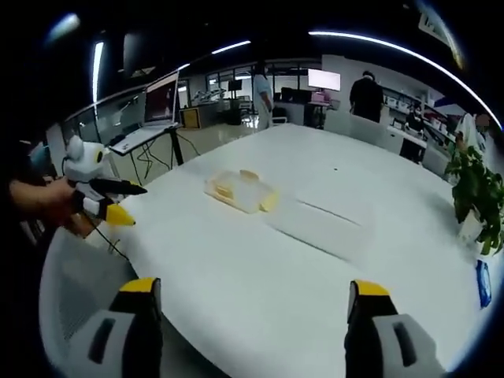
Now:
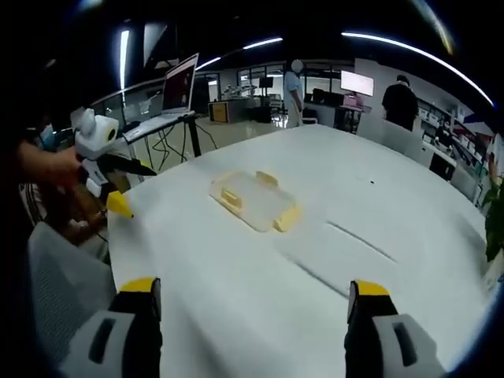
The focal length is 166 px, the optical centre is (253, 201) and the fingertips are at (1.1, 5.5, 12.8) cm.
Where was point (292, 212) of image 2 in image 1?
[272, 196]
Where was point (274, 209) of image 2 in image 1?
[258, 196]
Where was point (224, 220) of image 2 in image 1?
[218, 210]
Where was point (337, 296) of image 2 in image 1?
[319, 253]
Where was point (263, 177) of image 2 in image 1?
[246, 174]
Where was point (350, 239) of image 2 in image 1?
[321, 212]
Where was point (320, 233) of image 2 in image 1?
[296, 210]
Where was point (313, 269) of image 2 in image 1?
[294, 234]
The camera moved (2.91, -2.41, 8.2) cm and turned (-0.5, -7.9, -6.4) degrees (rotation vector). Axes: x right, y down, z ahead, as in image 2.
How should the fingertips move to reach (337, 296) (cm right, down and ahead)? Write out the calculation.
In image 1: (319, 253)
Lens distortion: too large to triangulate
Depth by eye ≈ 16.8 cm
Right of the camera ≈ 10.9 cm
Down from the camera ≈ 12.2 cm
From the fingertips = (right, down, depth) - fingertips = (10.9, 12.2, 16.8) - (1.1, 5.5, 12.8) = (9.8, 6.7, 4.0) cm
Between the fingers? no
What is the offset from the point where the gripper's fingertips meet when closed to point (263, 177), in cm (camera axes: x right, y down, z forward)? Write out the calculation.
In image 1: (246, 174)
Lens distortion: small
Corrected for the turn = (246, 174) rotated by (0.5, 7.9, 6.4) degrees = (272, 173)
Disparity in x = 272 - 263 = 9 px, too small to triangulate
Depth by eye ≈ 35.3 cm
Right of the camera = (x - centre x) · depth / focal length = (263 - 253) · 35.3 / 166 = 2.1 cm
Down from the camera = (y - centre y) · depth / focal length = (177 - 201) · 35.3 / 166 = -5.1 cm
From the fingertips = (right, down, depth) - fingertips = (2.1, -5.1, 35.3) - (1.1, 5.5, 12.8) = (1.0, -10.6, 22.5) cm
Between the fingers? no
